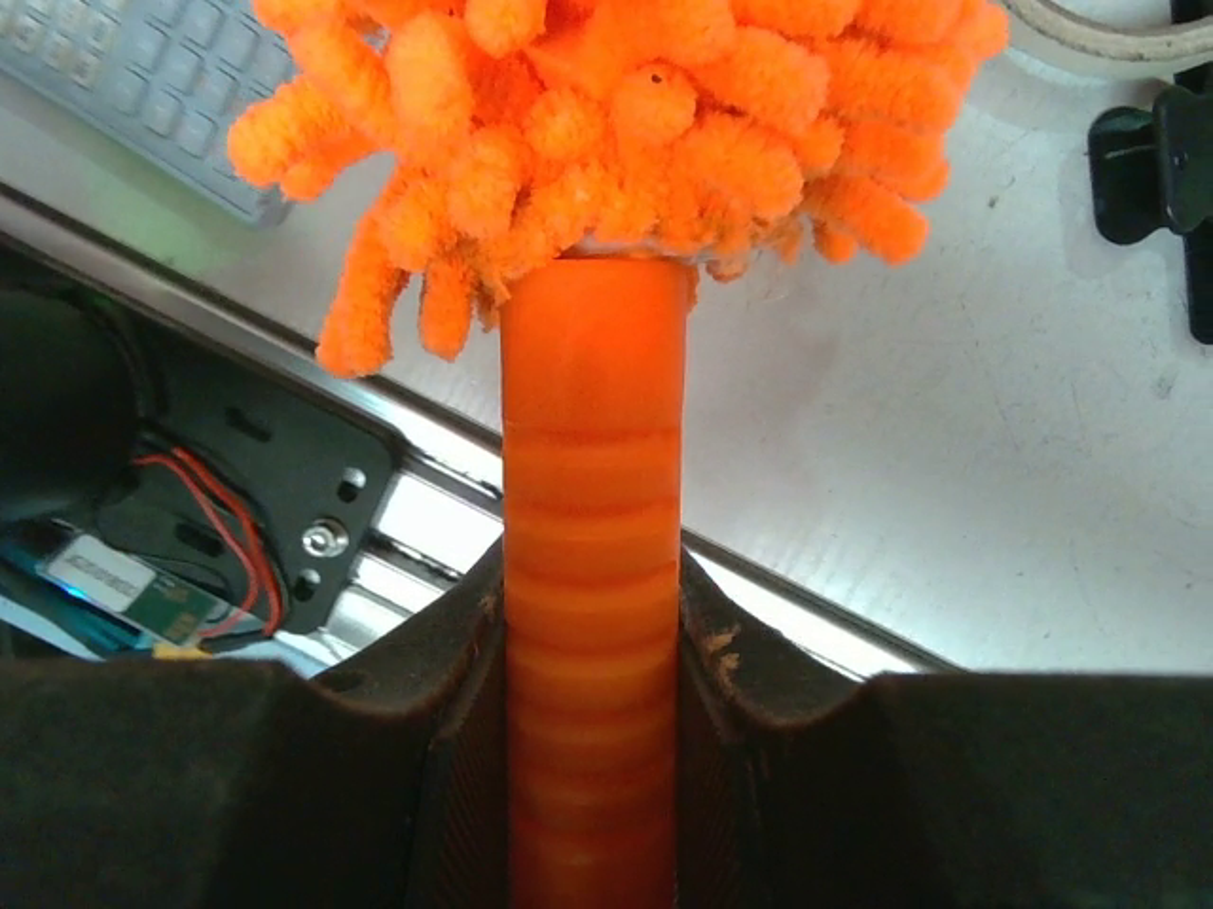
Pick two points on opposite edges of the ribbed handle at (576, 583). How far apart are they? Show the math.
Physical size ≈ 2.2 cm
Endpoints: (507, 581), (678, 587)
Size in the image = √((678 − 507)² + (587 − 581)²) = 171 px
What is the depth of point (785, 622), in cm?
23.3
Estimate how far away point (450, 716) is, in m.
0.07
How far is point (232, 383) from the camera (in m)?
0.22
